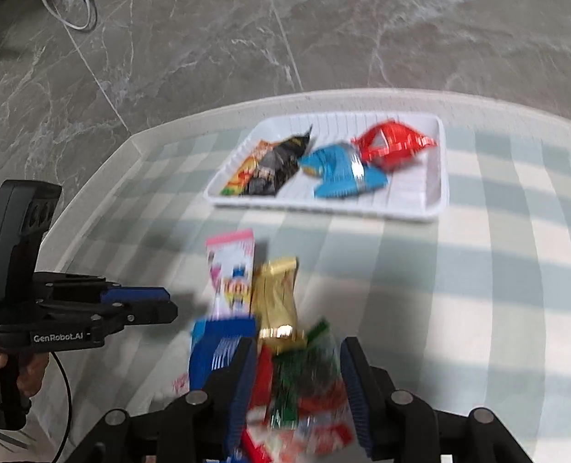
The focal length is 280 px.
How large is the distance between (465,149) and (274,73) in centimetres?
28.7

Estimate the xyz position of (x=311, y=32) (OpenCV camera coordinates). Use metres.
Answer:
(0.031, -0.274, 0.312)

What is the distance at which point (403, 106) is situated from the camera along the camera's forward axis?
13.17 inches

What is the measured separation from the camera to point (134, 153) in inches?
23.74

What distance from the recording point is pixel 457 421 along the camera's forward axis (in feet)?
0.18

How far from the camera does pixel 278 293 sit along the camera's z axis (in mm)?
221

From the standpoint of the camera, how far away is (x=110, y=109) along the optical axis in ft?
1.75

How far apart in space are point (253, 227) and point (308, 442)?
0.22m

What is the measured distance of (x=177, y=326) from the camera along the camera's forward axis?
0.25 metres

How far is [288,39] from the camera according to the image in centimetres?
33.0

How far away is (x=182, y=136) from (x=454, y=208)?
1.663 feet

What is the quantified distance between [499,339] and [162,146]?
26.00 inches

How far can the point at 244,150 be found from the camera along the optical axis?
1.275 ft

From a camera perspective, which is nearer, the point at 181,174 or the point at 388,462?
the point at 388,462

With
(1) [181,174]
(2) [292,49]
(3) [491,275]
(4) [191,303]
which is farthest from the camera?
(1) [181,174]

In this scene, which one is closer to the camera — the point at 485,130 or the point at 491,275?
the point at 491,275

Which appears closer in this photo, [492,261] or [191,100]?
[492,261]

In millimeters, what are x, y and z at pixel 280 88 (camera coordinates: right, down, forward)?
(-10, -226, 402)

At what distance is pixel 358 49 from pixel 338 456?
1.416ft

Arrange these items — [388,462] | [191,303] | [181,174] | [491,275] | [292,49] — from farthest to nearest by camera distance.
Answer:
[181,174] → [292,49] → [191,303] → [491,275] → [388,462]

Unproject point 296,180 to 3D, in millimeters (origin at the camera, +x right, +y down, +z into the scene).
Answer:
(12, -62, 337)

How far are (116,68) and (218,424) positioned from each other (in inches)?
25.69

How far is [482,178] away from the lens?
0.846 ft
